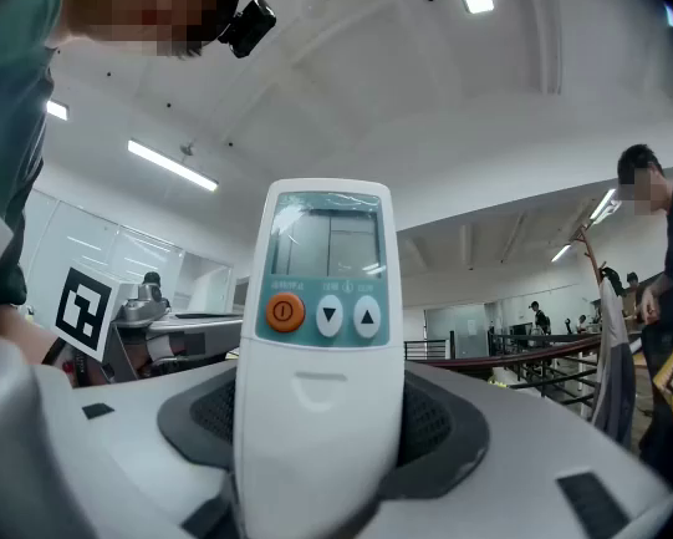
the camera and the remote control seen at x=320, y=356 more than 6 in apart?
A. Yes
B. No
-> B
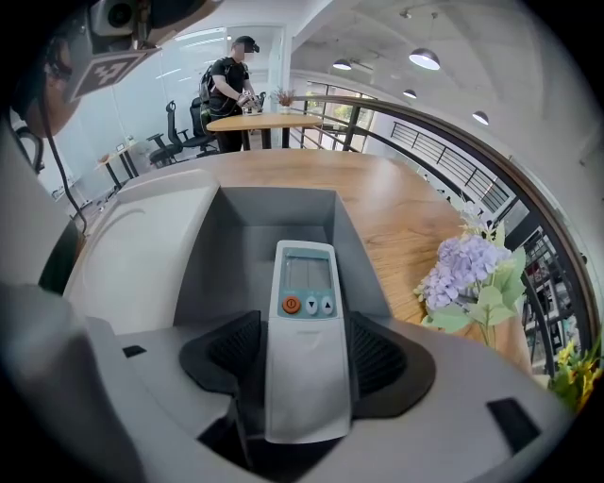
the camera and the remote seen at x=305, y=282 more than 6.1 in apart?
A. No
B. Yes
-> A
